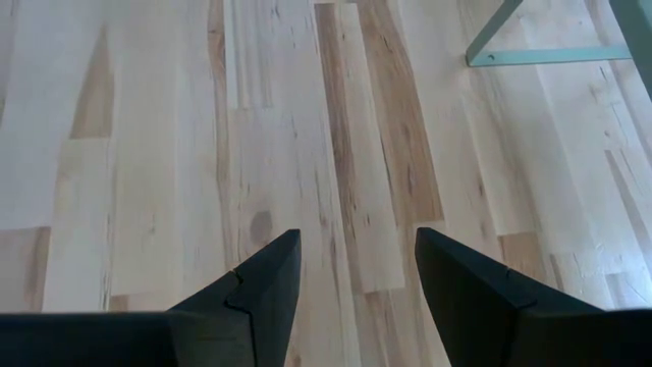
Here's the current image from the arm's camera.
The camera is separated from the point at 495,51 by 0.34 meters.
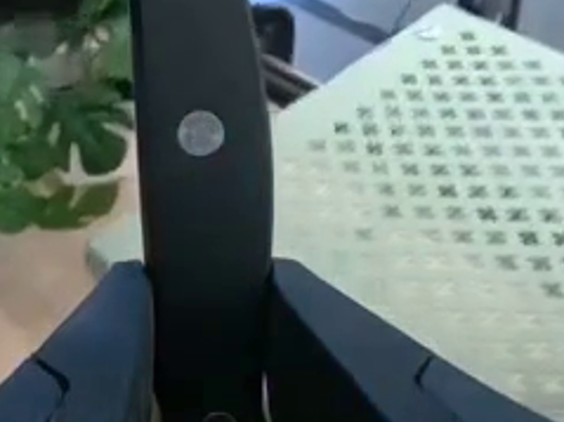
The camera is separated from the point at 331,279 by 0.26 meters.
